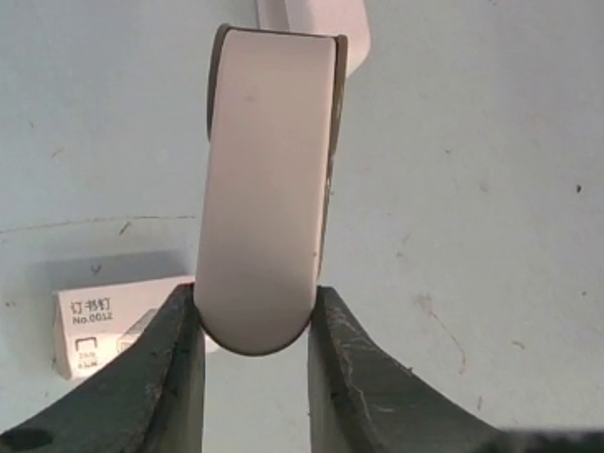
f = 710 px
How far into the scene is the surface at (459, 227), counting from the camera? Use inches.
13.4
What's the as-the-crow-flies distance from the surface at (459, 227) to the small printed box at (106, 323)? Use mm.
178
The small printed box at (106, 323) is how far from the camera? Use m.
0.235
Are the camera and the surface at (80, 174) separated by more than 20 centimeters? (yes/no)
yes
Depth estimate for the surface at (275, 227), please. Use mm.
126
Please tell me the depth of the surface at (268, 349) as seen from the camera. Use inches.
4.9
